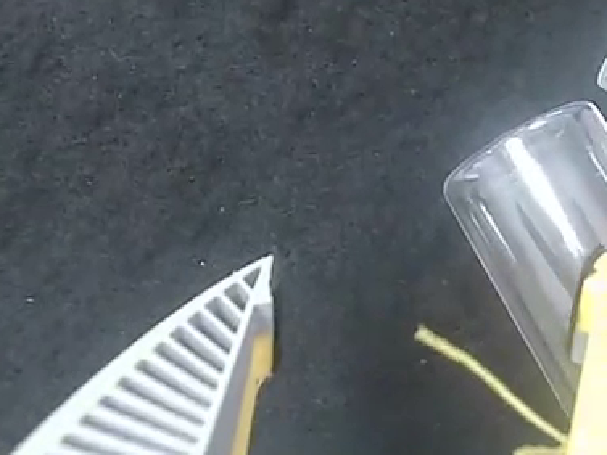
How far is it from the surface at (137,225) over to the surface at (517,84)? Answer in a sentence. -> In the real scene, the surface at (137,225) and the surface at (517,84) are separated by 0.111 m, point to point.
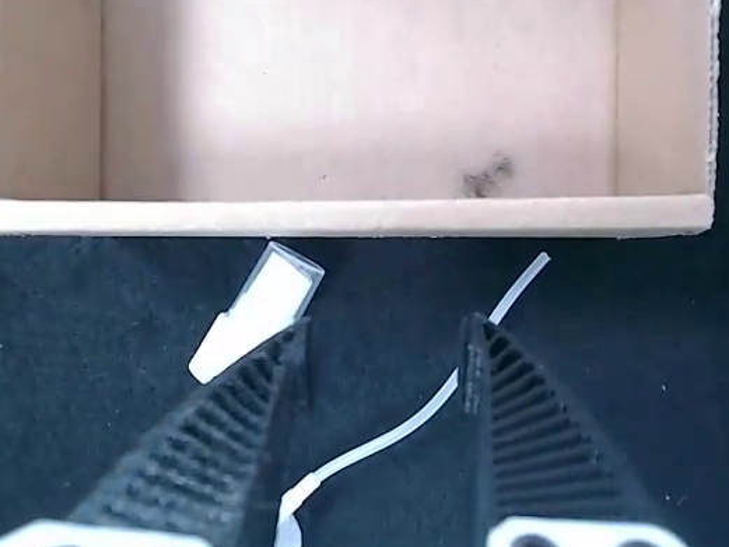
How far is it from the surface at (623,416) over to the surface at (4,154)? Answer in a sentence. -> In the real scene, the surface at (623,416) and the surface at (4,154) are separated by 0.173 m, point to point.
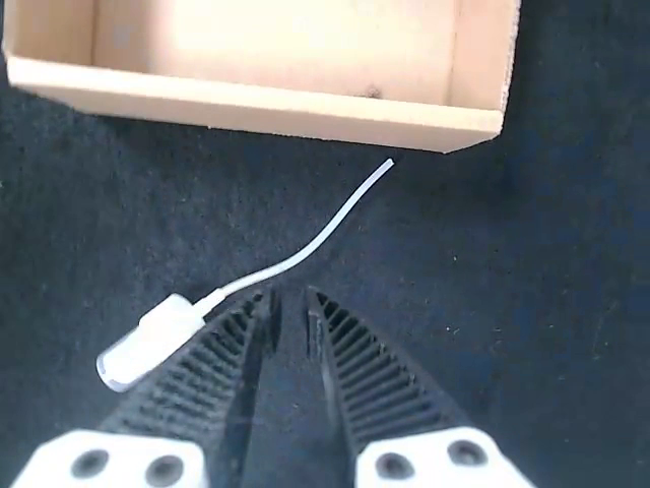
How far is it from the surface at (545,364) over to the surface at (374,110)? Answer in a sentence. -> In the real scene, the surface at (545,364) and the surface at (374,110) are separated by 0.143 m, point to point.
